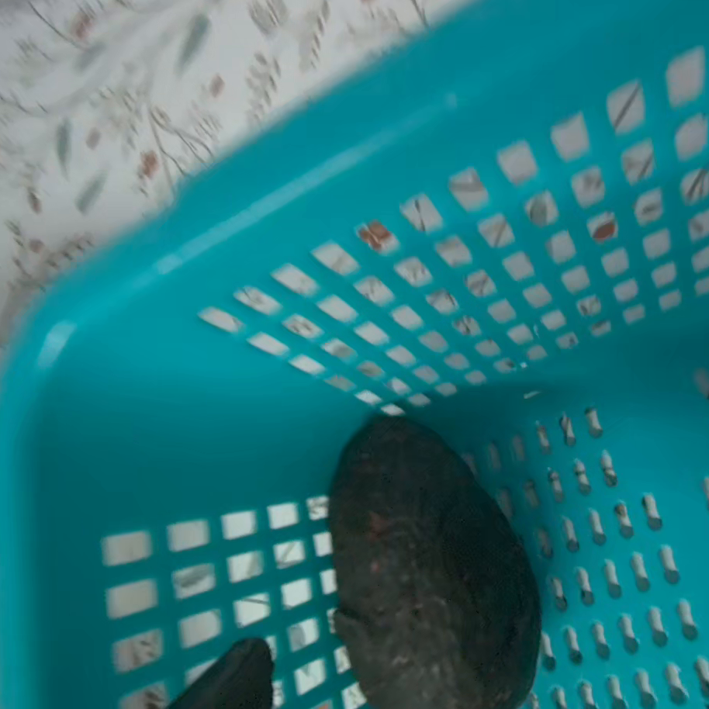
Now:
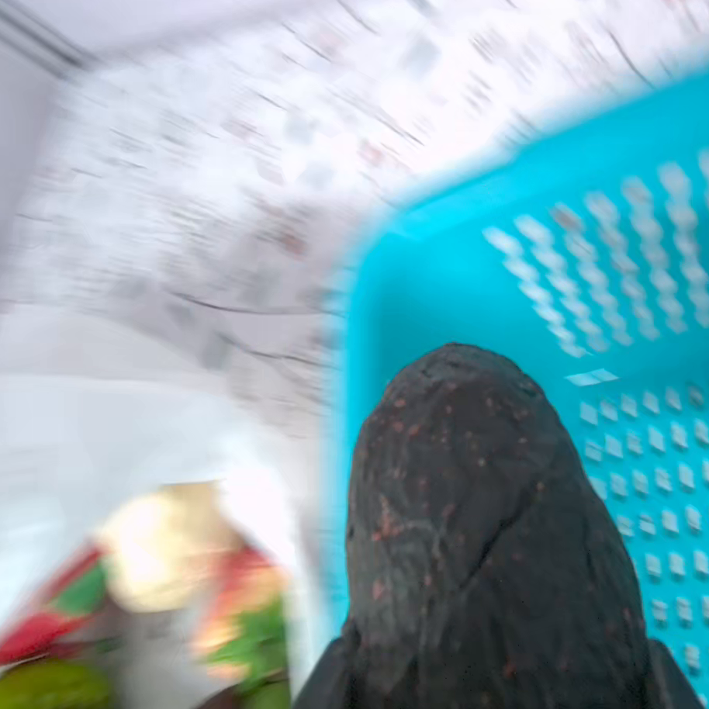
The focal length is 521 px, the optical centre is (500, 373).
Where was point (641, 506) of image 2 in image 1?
hidden
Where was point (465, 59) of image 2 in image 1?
[243, 34]
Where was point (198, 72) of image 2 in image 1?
out of view
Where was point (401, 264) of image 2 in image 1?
[68, 356]
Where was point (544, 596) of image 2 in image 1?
moved
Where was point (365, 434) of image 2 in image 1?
moved
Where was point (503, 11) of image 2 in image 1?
out of view
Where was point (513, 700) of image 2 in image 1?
moved
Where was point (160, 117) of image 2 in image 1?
out of view
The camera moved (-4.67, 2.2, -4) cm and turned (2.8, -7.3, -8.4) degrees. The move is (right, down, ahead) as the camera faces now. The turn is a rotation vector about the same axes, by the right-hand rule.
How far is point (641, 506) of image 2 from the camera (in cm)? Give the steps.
In image 1: hidden, so can't triangulate
Estimated depth ≈ 21.1 cm
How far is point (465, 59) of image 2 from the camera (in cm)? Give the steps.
In image 1: (243, 34)
Lens distortion: small, but non-square pixels can throw off triangulation
Estimated depth ≈ 31.0 cm
